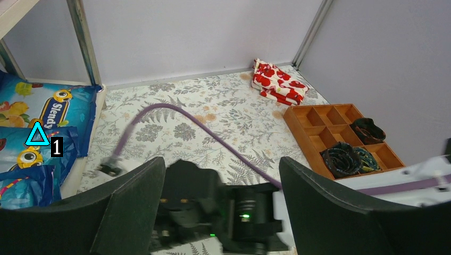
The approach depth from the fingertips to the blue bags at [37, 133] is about 16 cm.
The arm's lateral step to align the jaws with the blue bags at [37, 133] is 32 cm left.
